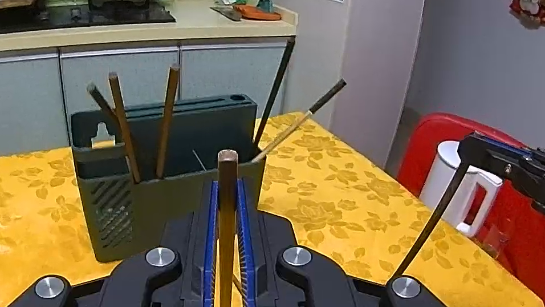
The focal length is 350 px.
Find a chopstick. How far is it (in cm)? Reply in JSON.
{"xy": [325, 99], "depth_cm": 36.3}
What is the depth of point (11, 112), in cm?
93.5
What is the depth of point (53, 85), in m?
0.951
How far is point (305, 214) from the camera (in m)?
0.469
